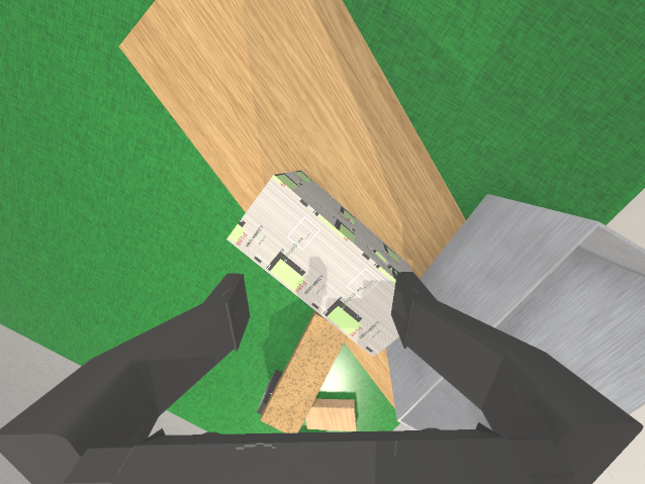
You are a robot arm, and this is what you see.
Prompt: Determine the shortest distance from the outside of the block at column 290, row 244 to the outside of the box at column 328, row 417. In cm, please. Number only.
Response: 18.9

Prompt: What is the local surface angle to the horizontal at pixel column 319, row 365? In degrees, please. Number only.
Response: 22

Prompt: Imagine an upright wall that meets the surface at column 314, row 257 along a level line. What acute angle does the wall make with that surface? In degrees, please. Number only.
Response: 90

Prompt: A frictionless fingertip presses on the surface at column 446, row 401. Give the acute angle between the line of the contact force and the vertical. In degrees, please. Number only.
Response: 90

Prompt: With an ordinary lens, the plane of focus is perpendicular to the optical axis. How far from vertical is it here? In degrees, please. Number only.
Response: 70

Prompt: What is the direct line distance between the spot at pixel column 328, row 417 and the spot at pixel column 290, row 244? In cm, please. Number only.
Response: 34.1

